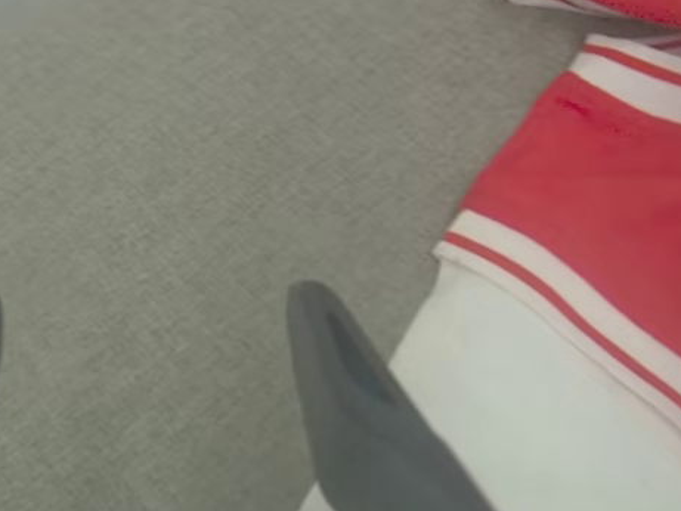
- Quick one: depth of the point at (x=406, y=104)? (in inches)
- 10.8 inches
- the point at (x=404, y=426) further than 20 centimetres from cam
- No
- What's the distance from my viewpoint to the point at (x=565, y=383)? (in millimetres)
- 227 millimetres
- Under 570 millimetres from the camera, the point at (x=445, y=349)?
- Yes
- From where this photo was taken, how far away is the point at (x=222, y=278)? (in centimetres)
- 24.2 centimetres
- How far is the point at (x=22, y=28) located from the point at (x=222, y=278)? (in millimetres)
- 168 millimetres
